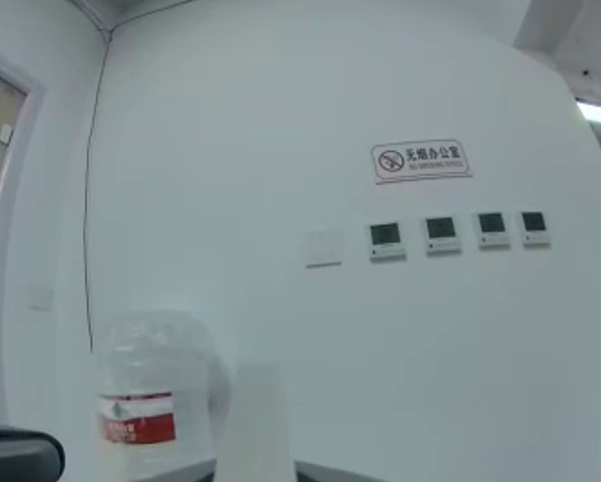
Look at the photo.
estimated depth of the surface at [353, 370]: 57.0 centimeters
depth order the surface at [58, 386] vs the surface at [51, 240] - farther: the surface at [51, 240]
farther of the surface at [167, 158] and the surface at [366, 261]: the surface at [167, 158]
